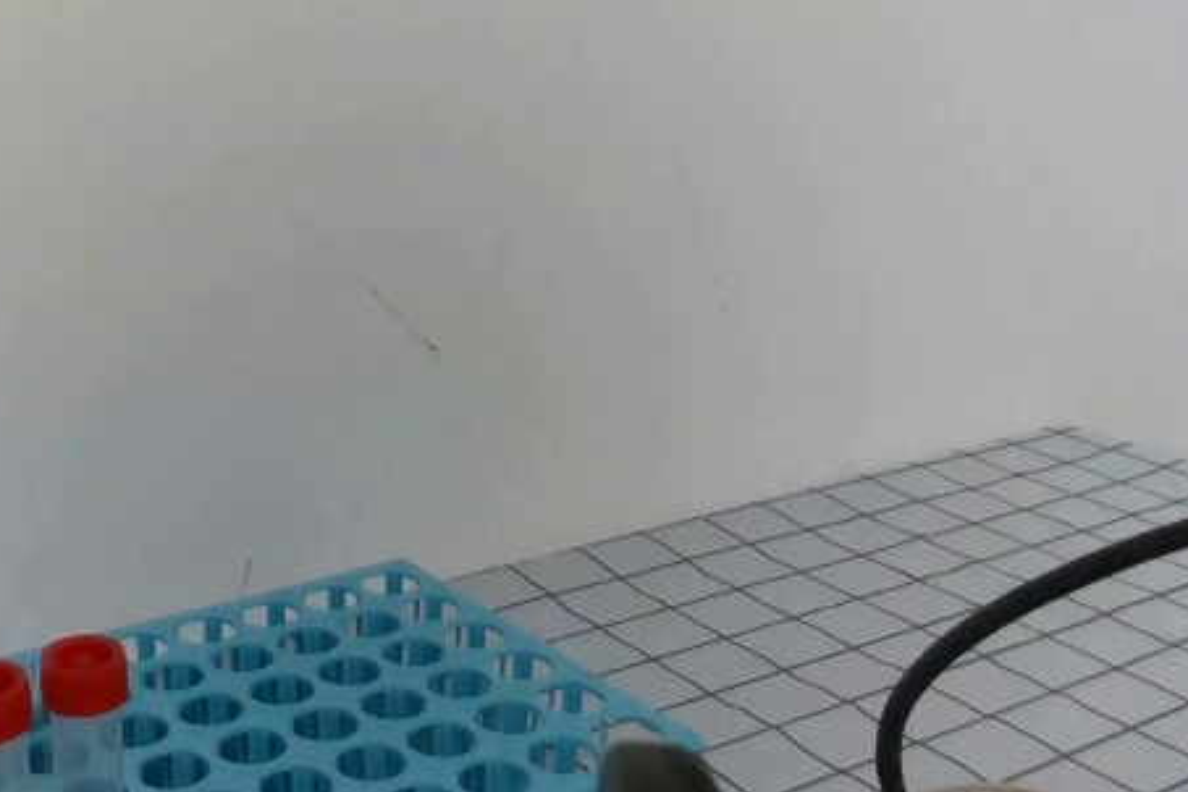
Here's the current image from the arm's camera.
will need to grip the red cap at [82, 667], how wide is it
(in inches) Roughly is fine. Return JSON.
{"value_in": 1}
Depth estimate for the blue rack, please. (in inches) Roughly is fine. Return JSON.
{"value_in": 24}
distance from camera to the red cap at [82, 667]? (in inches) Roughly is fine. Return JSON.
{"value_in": 22}
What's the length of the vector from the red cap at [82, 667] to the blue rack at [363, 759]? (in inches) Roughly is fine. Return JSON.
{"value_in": 5}
